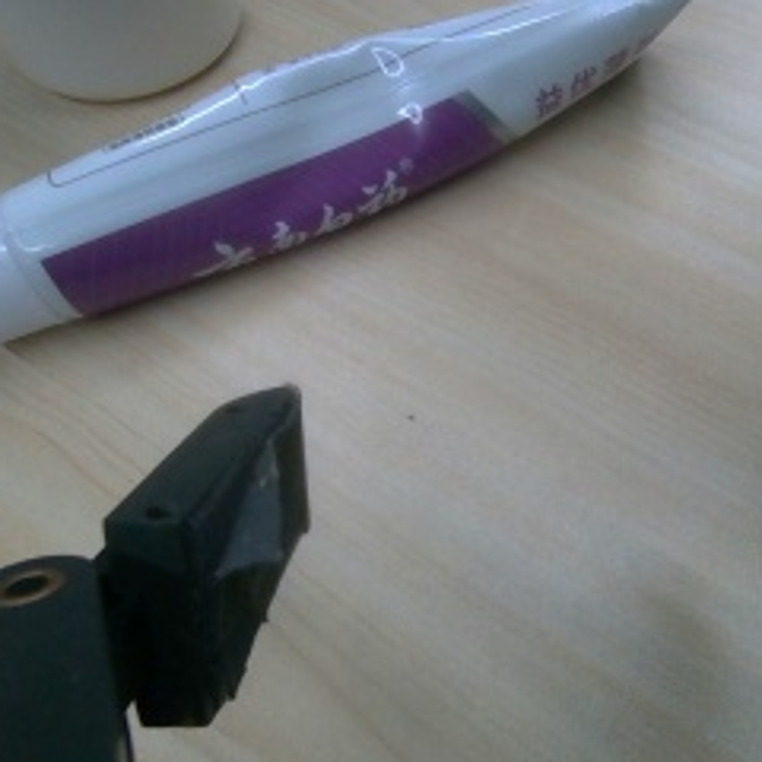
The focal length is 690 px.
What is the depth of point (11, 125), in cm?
20.1
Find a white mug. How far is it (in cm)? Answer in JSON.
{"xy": [100, 49], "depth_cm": 19.0}
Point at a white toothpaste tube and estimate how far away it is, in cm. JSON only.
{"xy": [338, 131], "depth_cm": 15.9}
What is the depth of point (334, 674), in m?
0.13
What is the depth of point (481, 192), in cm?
18.4
